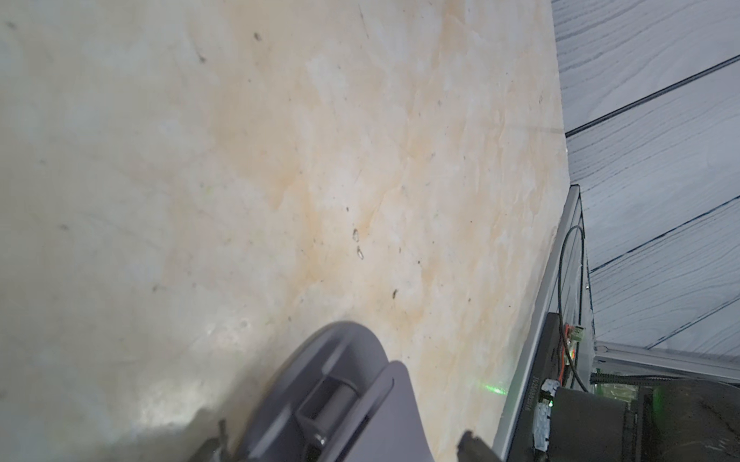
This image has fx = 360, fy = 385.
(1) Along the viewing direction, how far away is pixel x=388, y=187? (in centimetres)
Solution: 15.5 centimetres
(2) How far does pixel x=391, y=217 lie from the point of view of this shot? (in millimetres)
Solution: 158 millimetres
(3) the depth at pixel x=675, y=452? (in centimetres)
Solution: 24.5 centimetres
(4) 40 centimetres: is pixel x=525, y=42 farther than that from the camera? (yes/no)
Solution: No
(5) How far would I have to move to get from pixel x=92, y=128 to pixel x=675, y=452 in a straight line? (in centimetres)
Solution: 34.1 centimetres
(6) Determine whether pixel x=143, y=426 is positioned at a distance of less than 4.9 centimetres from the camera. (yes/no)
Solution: No
